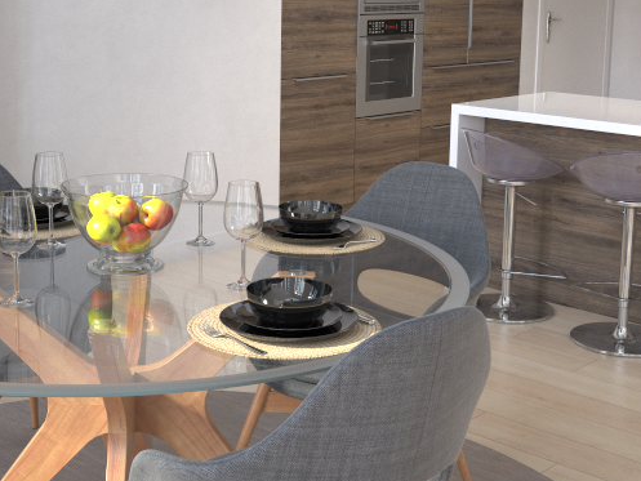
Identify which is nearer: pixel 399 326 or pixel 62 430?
pixel 399 326

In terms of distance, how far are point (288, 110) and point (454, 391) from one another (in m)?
4.15

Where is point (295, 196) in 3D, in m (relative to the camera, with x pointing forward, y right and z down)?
(6.12, -0.13, -0.24)

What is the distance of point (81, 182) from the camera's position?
2.57 m

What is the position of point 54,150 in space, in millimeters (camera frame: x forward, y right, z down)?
(4930, -1152, -392)

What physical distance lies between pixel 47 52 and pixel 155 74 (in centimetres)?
60

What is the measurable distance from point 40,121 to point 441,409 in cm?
334

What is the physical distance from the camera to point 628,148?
4.66 metres

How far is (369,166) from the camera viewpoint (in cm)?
653

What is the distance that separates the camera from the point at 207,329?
2115 millimetres

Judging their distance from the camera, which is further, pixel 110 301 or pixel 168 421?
pixel 168 421

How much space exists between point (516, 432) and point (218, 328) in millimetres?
1783

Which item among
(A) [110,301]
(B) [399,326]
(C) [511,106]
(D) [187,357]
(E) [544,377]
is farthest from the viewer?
(C) [511,106]

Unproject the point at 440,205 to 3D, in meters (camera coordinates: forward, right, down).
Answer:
(3.16, 0.33, -0.10)

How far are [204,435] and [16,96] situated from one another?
258cm

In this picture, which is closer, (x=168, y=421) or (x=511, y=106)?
(x=168, y=421)

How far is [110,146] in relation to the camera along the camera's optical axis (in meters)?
5.15

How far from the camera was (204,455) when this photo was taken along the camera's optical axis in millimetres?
2617

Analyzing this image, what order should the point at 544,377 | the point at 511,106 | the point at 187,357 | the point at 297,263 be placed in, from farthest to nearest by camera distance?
the point at 511,106 > the point at 544,377 > the point at 297,263 > the point at 187,357

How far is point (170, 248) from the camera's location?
270cm

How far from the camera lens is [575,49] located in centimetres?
797

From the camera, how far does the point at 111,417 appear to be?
7.92ft

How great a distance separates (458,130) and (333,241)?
2.36 metres
